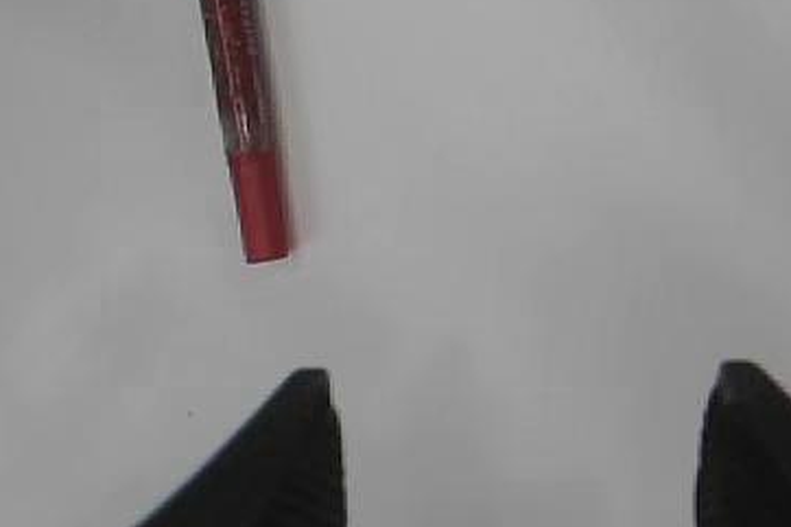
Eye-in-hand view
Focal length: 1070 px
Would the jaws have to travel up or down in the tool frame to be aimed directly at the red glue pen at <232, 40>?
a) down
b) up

a

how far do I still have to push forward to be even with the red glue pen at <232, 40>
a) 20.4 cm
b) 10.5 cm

a

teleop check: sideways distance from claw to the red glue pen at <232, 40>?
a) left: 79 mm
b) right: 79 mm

a

